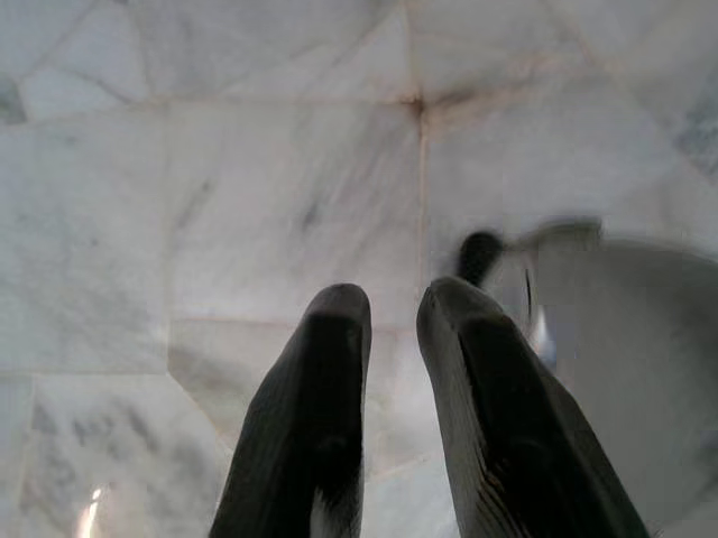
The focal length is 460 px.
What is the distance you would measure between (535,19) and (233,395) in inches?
28.46

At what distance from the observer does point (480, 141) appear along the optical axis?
2.206 feet

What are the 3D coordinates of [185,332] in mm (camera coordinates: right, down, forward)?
(-284, 106, 725)

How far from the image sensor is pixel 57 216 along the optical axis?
0.739 m

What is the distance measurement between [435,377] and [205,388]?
715 mm

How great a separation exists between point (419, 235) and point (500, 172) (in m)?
0.151

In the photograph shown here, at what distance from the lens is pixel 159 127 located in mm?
711

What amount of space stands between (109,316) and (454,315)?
0.787m

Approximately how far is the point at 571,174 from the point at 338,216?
0.345 m

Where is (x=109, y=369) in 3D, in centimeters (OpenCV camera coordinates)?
(-41.4, 16.9, 73.9)

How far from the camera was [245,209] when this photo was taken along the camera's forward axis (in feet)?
2.315

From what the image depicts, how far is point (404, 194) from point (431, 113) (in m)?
0.124

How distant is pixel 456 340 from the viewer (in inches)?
2.85

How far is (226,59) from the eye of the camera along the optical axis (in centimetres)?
69.5

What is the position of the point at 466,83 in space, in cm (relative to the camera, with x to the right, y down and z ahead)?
(14.7, -26.6, 67.0)

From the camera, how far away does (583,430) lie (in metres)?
0.065

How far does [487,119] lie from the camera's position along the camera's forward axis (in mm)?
670

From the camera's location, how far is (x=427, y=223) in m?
0.685
